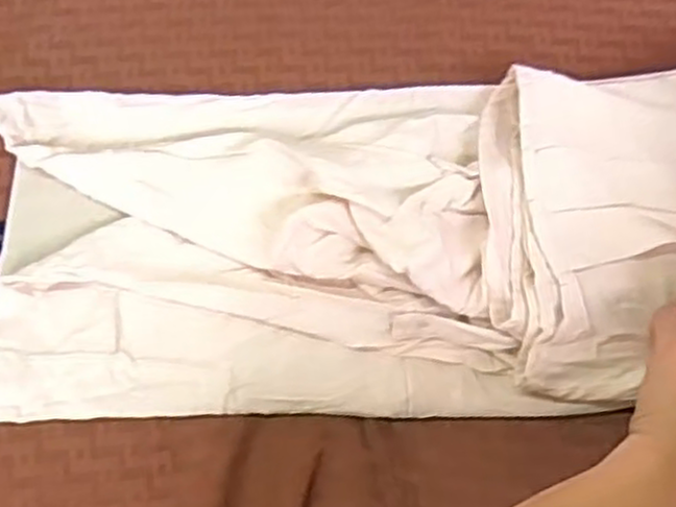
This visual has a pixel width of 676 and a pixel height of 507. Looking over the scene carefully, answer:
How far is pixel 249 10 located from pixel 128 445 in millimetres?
305

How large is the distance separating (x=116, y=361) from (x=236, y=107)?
17.9 cm

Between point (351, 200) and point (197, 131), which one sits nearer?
point (351, 200)

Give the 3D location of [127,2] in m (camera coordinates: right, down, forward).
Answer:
(-0.144, -0.171, 0.568)

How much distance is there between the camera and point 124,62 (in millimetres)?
548

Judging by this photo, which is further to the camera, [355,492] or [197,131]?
[197,131]

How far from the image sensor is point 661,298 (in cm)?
44.2

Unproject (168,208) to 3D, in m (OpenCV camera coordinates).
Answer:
(-0.101, -0.026, 0.484)

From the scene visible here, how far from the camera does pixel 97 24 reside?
1.844 feet

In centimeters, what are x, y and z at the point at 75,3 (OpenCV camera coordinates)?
(-17.9, -17.0, 57.0)

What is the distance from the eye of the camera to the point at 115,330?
465mm

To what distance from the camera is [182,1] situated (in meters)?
0.57

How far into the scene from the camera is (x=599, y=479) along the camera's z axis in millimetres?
340

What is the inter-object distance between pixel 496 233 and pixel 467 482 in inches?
5.65

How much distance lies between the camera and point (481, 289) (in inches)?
17.26

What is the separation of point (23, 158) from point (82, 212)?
5.1 cm

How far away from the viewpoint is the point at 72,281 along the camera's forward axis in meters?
0.46

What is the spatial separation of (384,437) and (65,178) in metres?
0.25

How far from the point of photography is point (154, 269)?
46.7cm

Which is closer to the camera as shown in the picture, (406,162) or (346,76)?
(406,162)

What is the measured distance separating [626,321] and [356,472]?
176mm
